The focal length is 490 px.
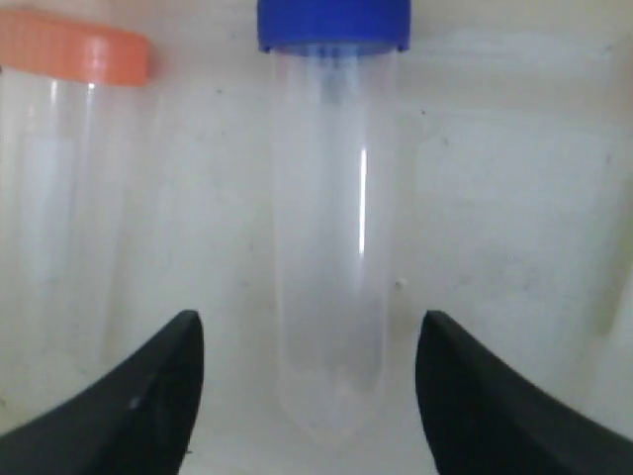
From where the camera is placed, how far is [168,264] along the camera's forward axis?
0.468ft

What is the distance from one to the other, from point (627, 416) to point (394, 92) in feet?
0.349

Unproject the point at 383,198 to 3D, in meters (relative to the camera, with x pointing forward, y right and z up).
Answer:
(0.128, 0.018, 0.005)

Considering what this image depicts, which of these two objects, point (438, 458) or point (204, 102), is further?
point (204, 102)

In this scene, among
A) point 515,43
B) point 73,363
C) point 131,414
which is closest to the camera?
point 131,414

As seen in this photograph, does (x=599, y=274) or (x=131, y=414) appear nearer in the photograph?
(x=131, y=414)

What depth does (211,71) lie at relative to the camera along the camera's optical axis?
12.9 cm

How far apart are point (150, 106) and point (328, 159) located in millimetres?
51

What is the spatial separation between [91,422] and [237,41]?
94 mm

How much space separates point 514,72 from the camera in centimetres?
11.8

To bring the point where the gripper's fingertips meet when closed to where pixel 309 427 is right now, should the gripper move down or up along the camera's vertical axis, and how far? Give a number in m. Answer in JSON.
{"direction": "down", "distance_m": 0.031}

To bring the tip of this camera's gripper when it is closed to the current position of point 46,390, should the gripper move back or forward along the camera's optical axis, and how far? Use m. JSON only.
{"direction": "forward", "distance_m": 0.038}

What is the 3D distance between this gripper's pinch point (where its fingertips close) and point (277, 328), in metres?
0.023

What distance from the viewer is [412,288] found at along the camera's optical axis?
0.435ft

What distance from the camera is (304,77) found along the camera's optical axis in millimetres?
125

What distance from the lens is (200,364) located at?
9.2 cm

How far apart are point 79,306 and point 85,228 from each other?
25 mm

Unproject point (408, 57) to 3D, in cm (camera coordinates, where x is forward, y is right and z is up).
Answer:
(12.1, 2.3, 3.9)

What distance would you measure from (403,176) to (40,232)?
10.6 cm

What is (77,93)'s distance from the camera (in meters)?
0.135

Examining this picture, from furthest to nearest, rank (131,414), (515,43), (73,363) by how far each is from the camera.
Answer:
(73,363)
(515,43)
(131,414)

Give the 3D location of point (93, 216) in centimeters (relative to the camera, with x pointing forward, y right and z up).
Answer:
(14.2, -6.4, 0.0)

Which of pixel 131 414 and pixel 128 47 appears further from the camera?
pixel 128 47

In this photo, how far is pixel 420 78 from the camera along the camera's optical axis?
0.399 ft

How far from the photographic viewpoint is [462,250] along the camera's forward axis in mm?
129

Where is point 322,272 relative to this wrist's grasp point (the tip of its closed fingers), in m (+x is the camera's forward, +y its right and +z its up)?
(0.014, 0.003, 0.016)

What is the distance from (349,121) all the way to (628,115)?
66mm
